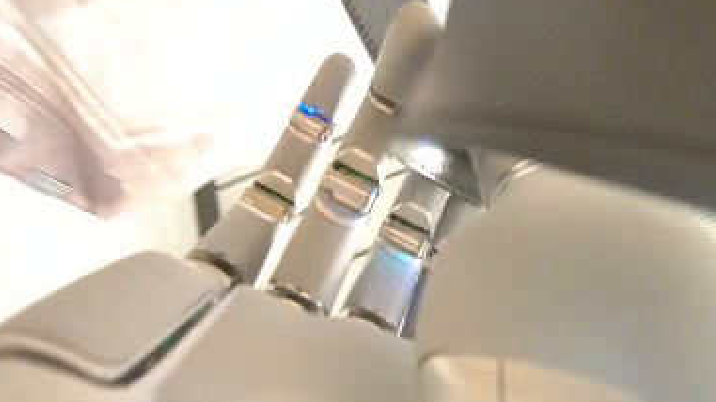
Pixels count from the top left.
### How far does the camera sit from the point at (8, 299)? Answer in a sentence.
From where the picture was taken, the point at (8, 299) is about 0.699 m away.

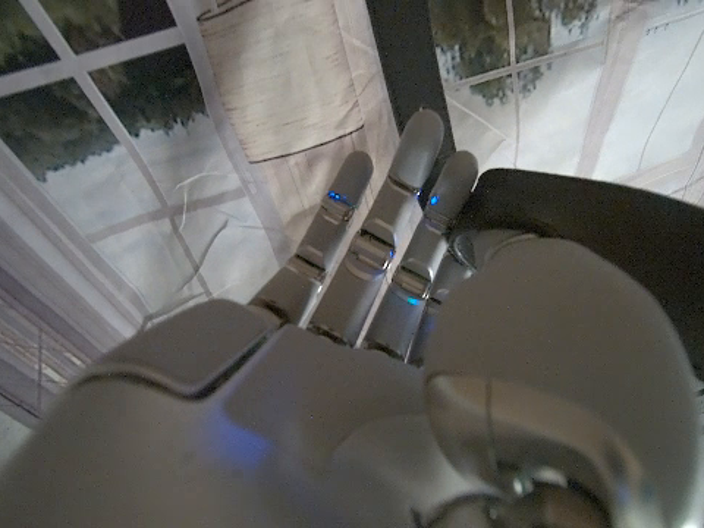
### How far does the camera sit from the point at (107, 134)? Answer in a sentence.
From where the picture was taken, the point at (107, 134) is about 0.322 m away.

